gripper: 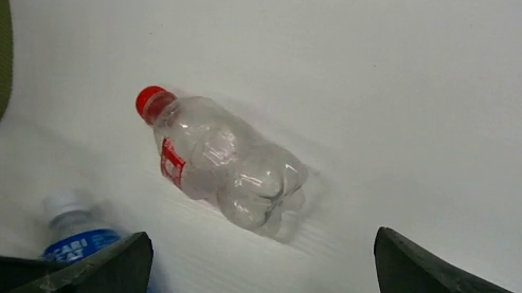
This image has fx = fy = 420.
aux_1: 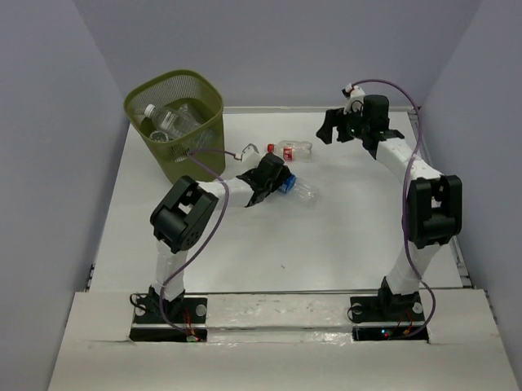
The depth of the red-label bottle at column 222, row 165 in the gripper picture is 0.268m.
